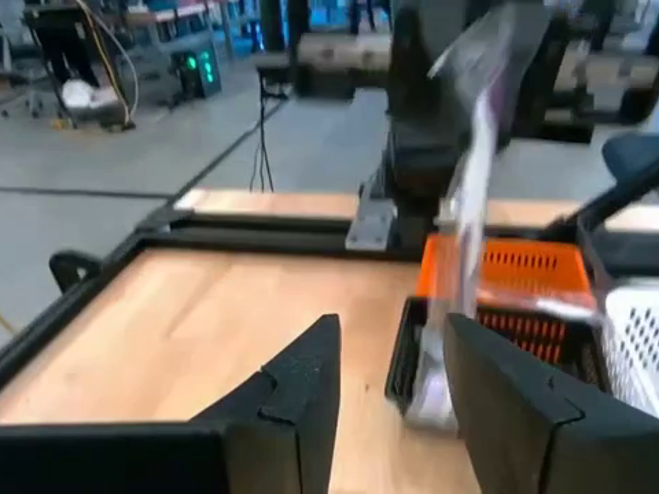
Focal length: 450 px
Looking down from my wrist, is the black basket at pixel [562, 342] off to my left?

no

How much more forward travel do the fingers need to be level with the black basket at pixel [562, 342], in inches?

8.9 inches ahead.

